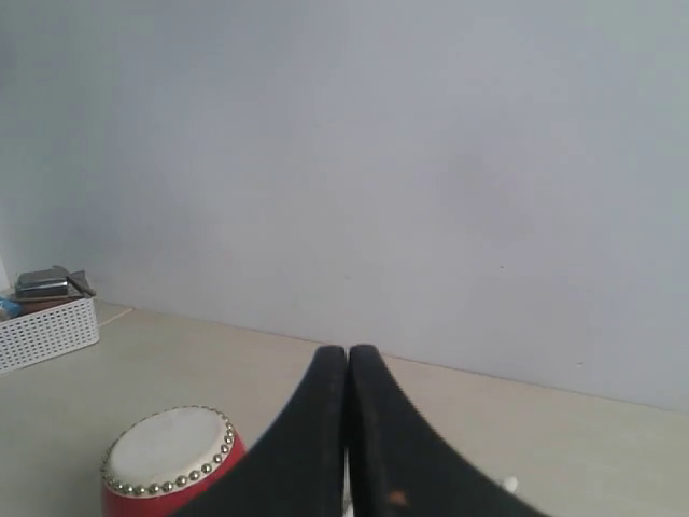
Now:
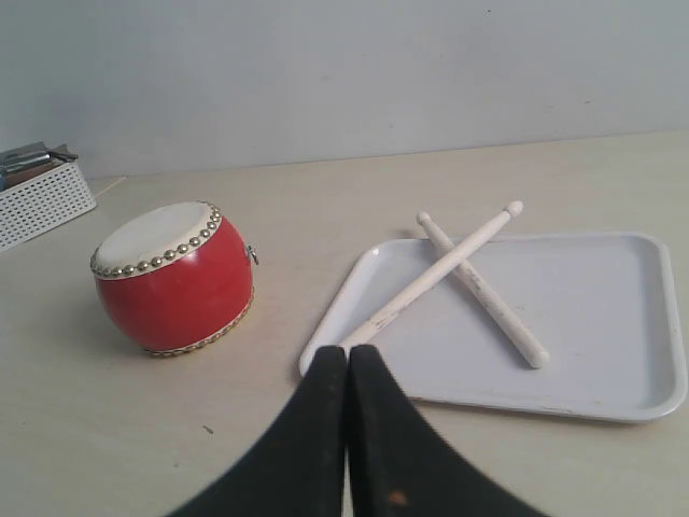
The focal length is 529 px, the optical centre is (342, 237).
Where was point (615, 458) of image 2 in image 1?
out of view
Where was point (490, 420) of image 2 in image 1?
out of view
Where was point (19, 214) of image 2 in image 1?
[24, 341]
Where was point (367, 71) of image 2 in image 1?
[384, 284]
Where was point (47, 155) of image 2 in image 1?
[65, 282]
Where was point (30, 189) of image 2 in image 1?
[42, 318]
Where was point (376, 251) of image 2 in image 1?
hidden
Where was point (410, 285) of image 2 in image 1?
out of view
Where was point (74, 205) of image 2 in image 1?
[79, 337]
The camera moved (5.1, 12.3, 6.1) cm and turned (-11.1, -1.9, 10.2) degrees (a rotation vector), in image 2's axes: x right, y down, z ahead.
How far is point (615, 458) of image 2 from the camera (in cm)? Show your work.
In image 1: out of view, so can't triangulate
Depth ≈ 29.9 cm
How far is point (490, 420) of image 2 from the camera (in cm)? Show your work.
In image 1: out of view, so can't triangulate
Depth ≈ 34.2 cm
